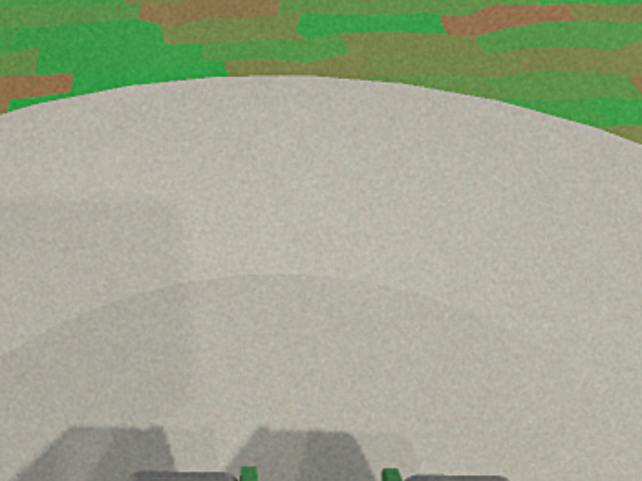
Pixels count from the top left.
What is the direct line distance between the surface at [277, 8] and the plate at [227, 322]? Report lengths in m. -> I get 0.134 m.
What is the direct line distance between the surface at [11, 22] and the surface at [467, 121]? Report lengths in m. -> I get 0.144 m.
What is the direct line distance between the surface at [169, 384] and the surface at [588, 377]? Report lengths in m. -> I get 0.074 m.
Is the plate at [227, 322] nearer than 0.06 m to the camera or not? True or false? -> false
